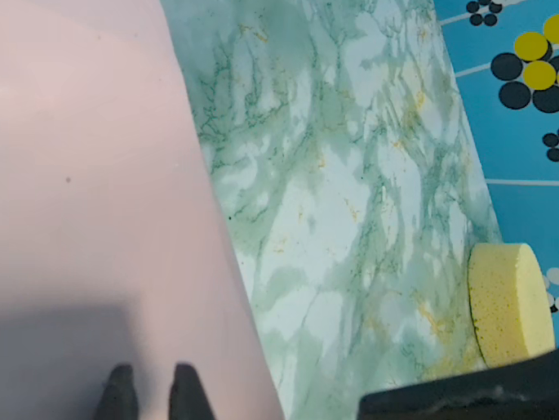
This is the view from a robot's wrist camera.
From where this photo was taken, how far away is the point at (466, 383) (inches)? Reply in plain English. That's 5.1 inches.
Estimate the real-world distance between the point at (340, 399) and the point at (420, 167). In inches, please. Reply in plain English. It comes to 8.1 inches.
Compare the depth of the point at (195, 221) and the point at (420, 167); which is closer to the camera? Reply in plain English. The point at (195, 221), I think.
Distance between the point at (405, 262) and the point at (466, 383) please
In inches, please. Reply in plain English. I'd say 11.5 inches.
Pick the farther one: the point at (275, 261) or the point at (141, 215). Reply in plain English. The point at (275, 261) is more distant.
